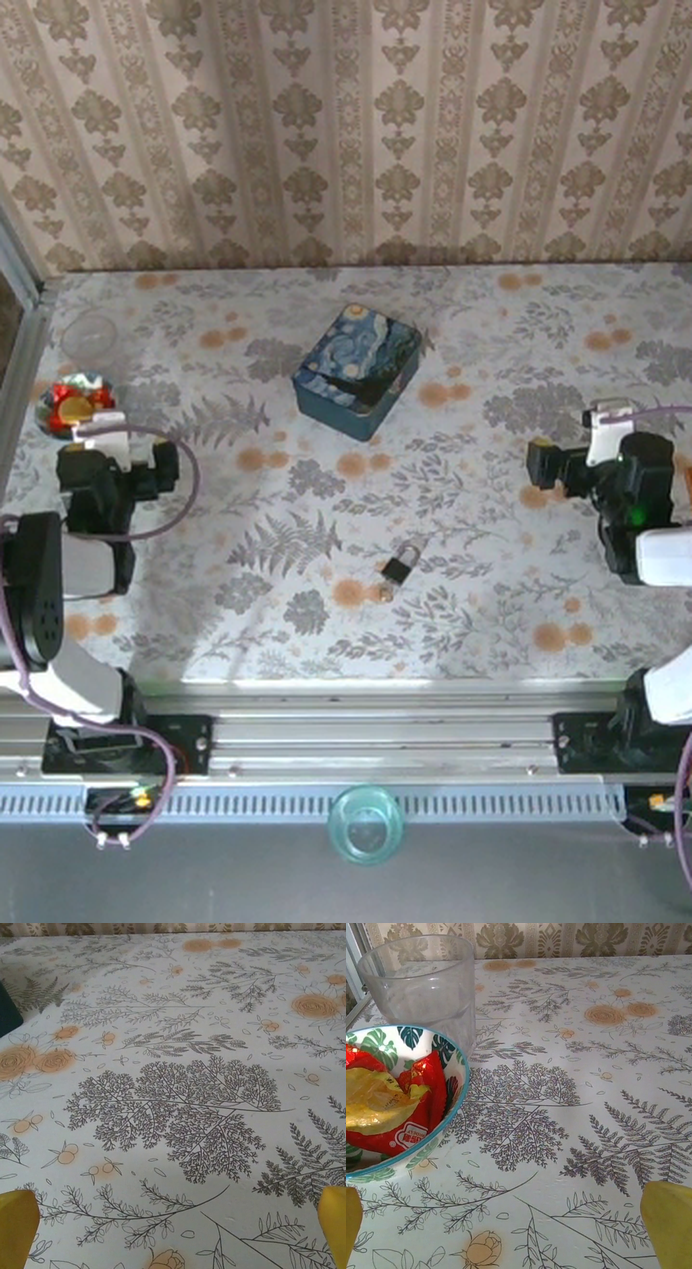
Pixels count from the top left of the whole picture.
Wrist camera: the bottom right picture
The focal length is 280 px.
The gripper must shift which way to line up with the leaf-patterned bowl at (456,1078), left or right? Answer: Left, I think.
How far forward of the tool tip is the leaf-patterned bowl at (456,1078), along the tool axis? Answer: The leaf-patterned bowl at (456,1078) is 3.7in ahead.
